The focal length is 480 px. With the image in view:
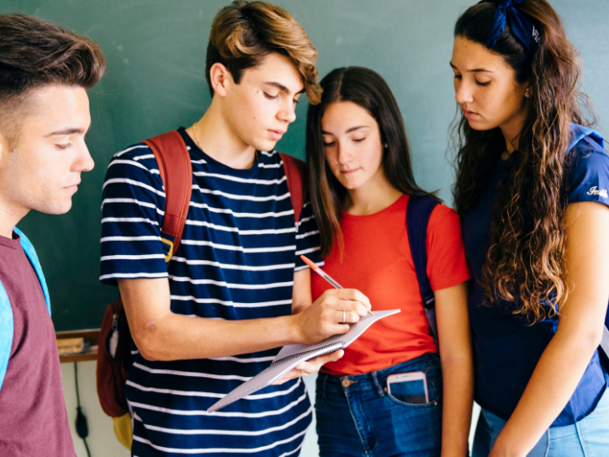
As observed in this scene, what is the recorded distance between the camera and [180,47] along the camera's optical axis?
160 cm

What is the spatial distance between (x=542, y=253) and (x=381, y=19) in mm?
1023

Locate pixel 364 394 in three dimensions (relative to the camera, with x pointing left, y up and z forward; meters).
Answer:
(-0.17, -0.47, 1.36)

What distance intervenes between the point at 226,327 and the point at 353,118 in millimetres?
709

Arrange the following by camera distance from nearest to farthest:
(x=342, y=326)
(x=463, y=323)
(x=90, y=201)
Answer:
(x=342, y=326) → (x=463, y=323) → (x=90, y=201)

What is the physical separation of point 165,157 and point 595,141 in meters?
1.07

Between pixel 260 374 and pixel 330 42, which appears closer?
pixel 260 374

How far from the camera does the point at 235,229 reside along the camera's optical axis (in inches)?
50.9

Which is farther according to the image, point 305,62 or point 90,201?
point 90,201

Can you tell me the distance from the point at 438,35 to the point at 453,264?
0.89 metres

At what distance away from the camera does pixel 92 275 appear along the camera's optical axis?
1.64 meters

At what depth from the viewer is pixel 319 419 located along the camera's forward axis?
1.46 m

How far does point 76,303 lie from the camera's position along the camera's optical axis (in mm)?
1647

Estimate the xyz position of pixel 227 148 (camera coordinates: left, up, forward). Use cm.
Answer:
(21, 22, 133)

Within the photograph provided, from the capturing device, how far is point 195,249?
125 cm

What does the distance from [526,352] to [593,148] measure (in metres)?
0.52

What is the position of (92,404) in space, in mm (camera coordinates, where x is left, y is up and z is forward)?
(748, -619, 1690)

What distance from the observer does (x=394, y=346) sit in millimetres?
1372

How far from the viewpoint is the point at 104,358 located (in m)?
1.41

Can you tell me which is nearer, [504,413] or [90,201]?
[504,413]

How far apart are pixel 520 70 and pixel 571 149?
23cm

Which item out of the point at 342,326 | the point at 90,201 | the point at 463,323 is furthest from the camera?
the point at 90,201

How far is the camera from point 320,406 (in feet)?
4.80
